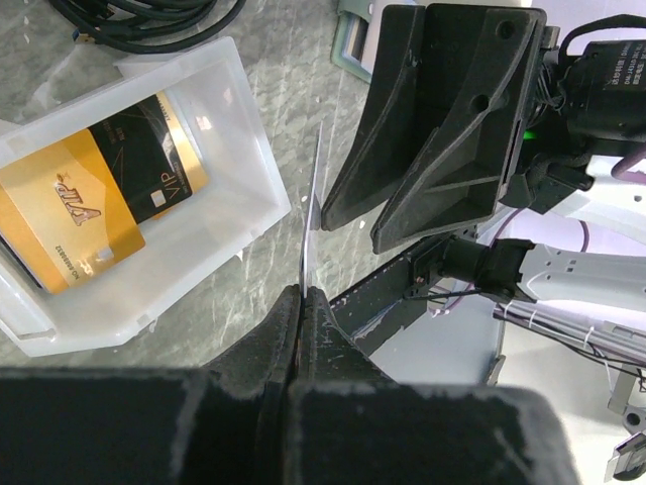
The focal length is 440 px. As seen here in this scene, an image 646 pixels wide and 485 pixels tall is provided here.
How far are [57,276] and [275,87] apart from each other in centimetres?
22.5

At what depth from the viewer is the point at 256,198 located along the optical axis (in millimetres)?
312

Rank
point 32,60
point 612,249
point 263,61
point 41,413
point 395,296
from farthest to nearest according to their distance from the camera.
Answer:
point 612,249, point 395,296, point 263,61, point 32,60, point 41,413

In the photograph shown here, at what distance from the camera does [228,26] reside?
1.083 ft

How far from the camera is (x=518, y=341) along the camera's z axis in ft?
3.76

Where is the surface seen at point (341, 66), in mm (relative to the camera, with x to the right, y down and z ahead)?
(18, -172, 425)

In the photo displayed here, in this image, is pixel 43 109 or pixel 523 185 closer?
pixel 43 109

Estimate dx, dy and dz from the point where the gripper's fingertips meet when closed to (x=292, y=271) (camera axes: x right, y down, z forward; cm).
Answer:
(-2.6, 1.1, 30.0)

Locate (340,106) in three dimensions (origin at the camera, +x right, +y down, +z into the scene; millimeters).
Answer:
(18, -138, 442)

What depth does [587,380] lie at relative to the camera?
3.581 ft

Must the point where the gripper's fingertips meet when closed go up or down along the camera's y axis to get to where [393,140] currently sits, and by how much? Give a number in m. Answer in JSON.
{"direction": "up", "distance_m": 0.072}

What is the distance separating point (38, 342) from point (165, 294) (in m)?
0.07

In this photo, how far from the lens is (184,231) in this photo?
0.30 metres

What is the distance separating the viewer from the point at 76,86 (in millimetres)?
266

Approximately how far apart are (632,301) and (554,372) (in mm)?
808

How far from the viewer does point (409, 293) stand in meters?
0.64

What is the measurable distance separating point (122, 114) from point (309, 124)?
0.18 meters

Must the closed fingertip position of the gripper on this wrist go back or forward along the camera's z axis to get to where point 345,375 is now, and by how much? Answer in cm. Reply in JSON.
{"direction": "back", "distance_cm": 7.2}

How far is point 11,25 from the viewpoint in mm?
236

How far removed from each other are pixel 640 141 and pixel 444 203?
138 mm

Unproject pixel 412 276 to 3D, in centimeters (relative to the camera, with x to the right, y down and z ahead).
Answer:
(13.0, 4.9, 63.1)

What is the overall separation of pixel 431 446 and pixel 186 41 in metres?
0.33

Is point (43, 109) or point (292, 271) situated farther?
point (292, 271)

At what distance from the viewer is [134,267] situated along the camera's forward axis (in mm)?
284

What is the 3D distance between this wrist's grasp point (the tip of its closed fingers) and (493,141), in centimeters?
13.7

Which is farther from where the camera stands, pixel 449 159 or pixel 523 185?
pixel 523 185

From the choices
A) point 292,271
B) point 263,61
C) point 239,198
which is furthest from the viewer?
point 292,271
